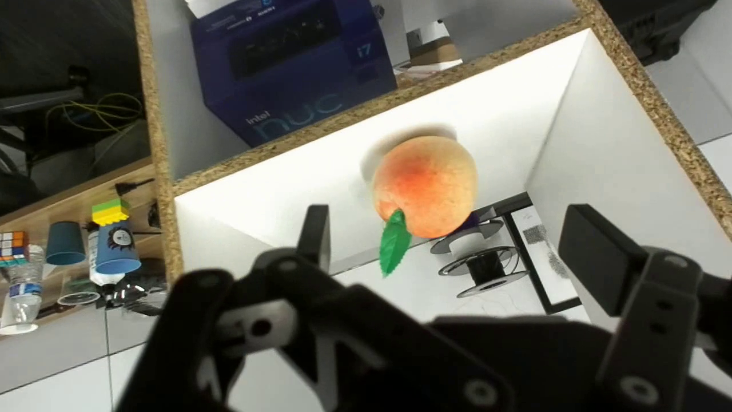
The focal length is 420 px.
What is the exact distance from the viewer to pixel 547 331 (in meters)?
0.089

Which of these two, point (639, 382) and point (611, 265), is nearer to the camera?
point (639, 382)

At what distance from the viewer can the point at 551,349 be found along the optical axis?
0.275 ft

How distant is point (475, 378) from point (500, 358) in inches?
0.63

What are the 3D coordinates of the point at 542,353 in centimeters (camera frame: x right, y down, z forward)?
(3.4, 2.9, 8.3)

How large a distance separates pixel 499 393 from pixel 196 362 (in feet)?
0.179

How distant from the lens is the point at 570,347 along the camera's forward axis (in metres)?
0.085

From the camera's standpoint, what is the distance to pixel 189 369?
0.077 metres

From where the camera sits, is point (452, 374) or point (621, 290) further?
point (621, 290)

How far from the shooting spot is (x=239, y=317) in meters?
0.100

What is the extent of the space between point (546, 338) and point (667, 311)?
0.078 feet

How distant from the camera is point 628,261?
0.379 feet

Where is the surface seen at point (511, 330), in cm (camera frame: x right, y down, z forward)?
(3.0, 2.6, 8.9)

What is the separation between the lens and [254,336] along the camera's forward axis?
0.104m

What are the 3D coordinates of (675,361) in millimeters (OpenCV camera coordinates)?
(52, 26, 72)

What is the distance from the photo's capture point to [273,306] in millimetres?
102

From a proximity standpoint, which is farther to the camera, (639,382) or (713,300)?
(713,300)

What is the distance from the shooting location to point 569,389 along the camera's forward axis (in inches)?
2.96

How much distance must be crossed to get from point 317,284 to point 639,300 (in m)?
0.069

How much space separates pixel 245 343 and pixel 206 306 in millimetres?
17
